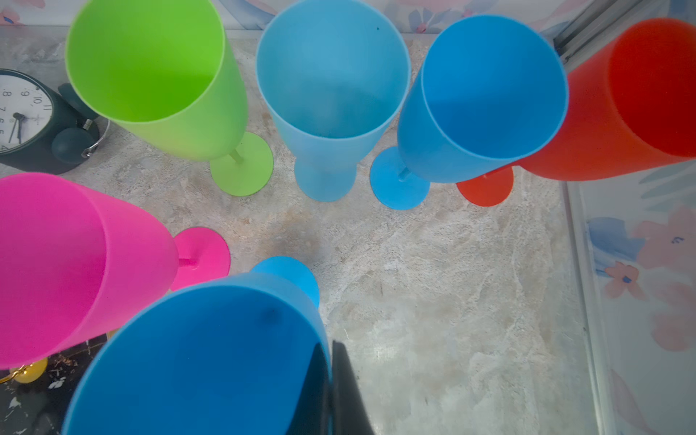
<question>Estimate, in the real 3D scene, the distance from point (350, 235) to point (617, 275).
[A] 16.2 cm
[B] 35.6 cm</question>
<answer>B</answer>
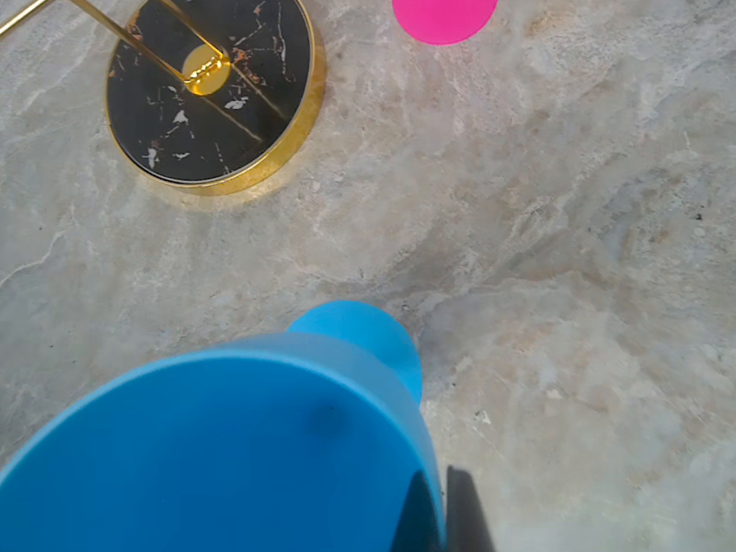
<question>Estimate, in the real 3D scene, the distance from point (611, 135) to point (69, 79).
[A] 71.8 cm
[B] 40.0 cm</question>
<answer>B</answer>
